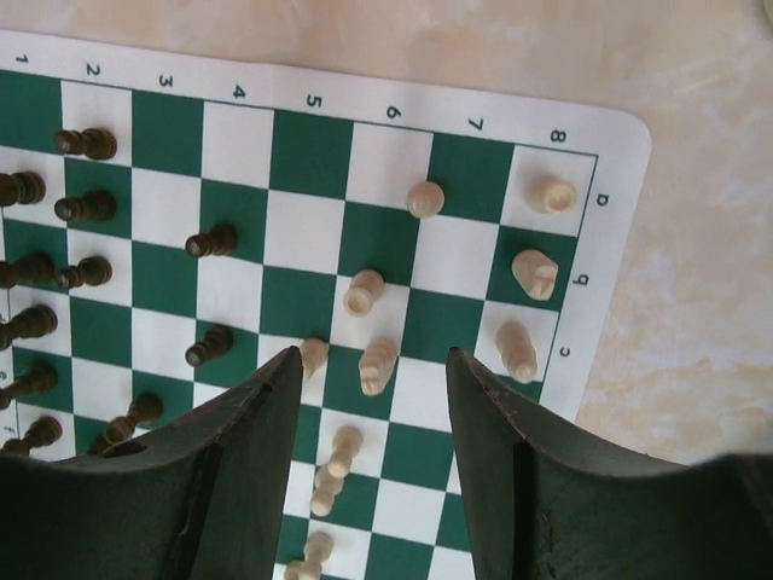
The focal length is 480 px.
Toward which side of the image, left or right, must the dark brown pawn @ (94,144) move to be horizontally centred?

Right

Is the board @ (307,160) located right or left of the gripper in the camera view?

Left

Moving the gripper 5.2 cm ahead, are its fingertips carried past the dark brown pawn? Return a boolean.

False

